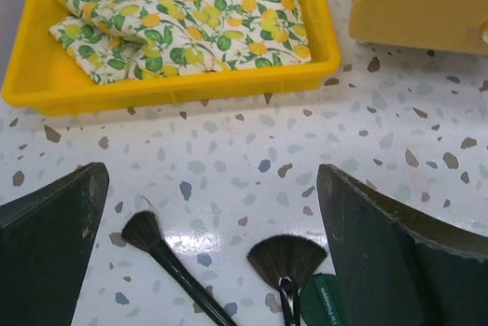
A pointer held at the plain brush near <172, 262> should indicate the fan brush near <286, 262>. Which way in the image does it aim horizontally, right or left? right
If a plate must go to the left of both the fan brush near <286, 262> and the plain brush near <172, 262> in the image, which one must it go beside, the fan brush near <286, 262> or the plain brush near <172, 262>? the plain brush
